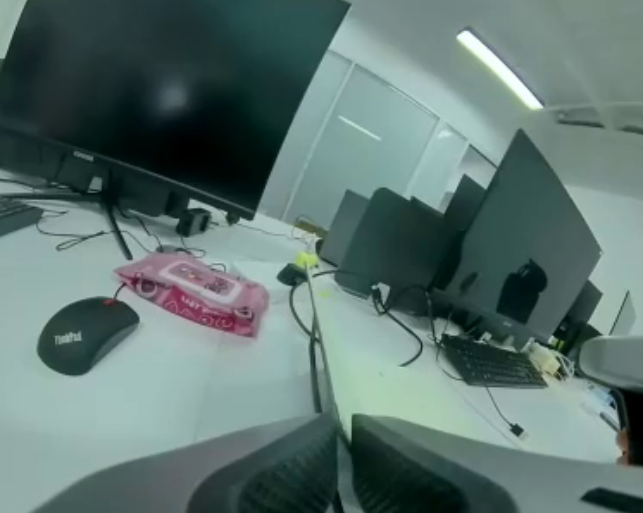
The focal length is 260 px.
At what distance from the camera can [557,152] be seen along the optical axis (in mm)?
2986

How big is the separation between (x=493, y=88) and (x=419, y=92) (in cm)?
121.0

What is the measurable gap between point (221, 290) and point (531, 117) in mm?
4887

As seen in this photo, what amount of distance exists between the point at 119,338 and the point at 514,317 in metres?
0.802

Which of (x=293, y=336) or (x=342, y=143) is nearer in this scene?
(x=293, y=336)

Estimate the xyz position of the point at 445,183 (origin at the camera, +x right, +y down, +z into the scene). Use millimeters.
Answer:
(1652, -1022, 3284)

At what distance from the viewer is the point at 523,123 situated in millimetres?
3141

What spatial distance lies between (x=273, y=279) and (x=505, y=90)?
445.5 cm

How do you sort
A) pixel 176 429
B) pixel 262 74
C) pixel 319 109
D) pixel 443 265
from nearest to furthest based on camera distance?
pixel 176 429
pixel 262 74
pixel 443 265
pixel 319 109

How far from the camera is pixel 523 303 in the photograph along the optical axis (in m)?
0.571

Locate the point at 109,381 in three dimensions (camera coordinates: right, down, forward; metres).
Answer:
(-0.171, 0.094, 0.164)

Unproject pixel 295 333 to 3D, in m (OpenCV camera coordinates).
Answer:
(-0.037, 0.107, 0.356)

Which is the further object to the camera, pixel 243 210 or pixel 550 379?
pixel 550 379

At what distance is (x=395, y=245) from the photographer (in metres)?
0.589

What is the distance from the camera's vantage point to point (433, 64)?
2.805 metres

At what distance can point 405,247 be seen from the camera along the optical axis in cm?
59.4

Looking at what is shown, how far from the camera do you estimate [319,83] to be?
9.068 ft

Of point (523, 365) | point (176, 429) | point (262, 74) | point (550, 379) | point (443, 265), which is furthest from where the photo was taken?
point (550, 379)

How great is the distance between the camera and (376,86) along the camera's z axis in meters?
2.848

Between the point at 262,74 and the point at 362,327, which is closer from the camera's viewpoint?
the point at 262,74

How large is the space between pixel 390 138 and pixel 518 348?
2.881 m

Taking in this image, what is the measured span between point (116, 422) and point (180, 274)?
0.197m

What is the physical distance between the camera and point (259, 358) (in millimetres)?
275
